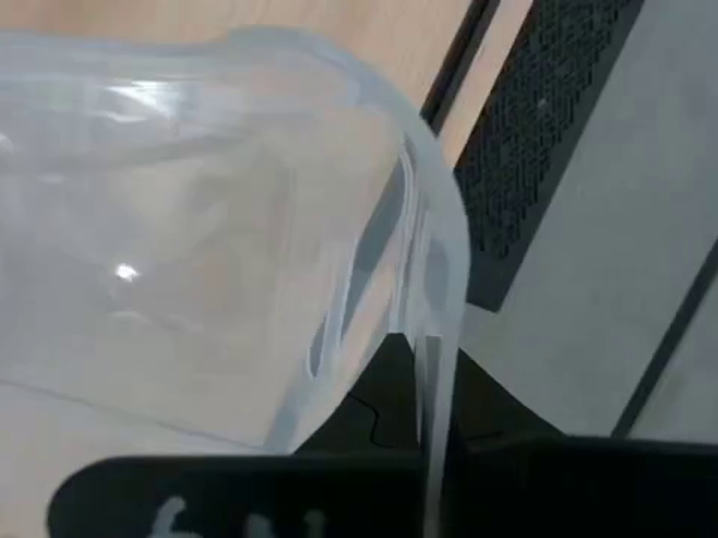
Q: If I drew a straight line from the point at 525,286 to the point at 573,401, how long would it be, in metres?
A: ~0.450 m.
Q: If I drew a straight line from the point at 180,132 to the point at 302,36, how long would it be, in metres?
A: ~0.069 m.
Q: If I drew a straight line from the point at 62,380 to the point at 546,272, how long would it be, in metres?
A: ~1.307 m.
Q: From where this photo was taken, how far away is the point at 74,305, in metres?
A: ~0.231 m.
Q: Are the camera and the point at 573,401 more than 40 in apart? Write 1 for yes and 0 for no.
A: 1
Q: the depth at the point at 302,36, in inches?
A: ~8.5 in.
